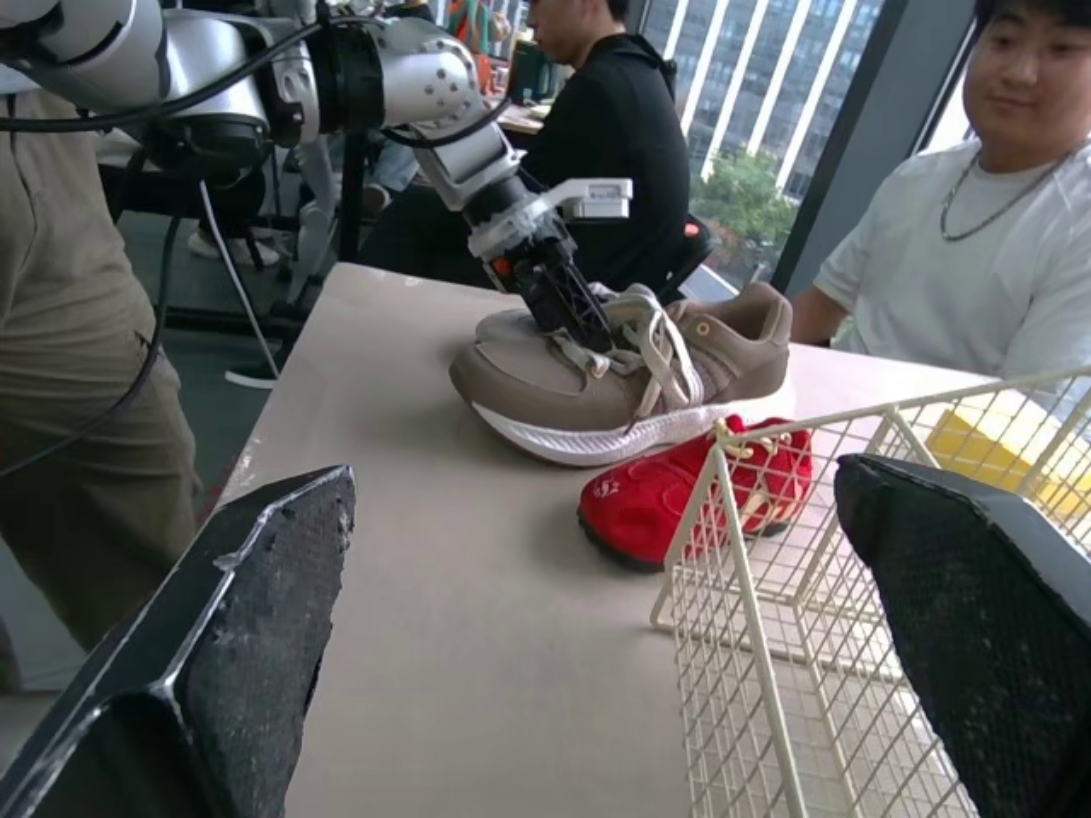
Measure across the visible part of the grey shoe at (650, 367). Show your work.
Real size ≈ 22.2 cm
Edges: (480, 413), (789, 330)
Size in the image = sqrt((789 - 480)^2 + (413 - 330)^2) = 320 px
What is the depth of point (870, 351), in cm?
98.4
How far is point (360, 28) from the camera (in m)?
0.371
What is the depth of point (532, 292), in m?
0.436
